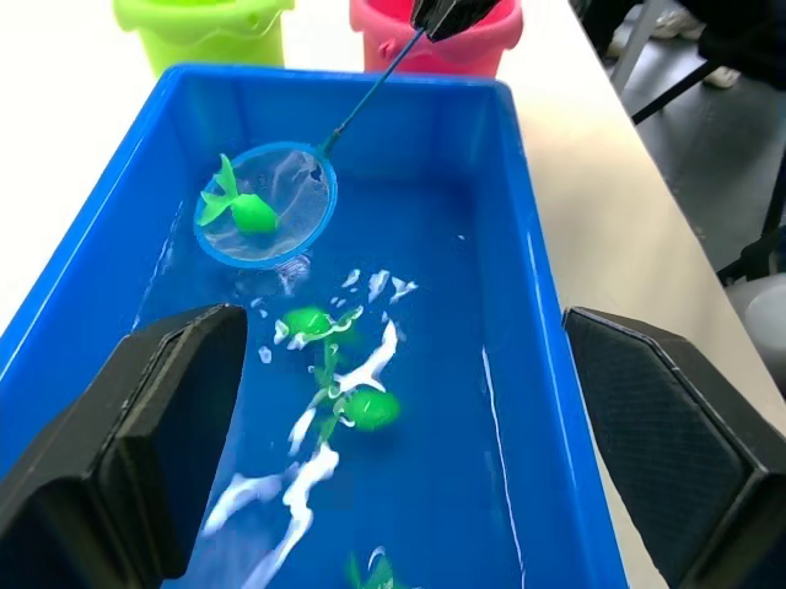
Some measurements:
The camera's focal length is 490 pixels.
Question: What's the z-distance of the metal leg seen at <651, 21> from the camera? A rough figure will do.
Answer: 1.15 metres

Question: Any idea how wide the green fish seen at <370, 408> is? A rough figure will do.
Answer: 0.02 metres

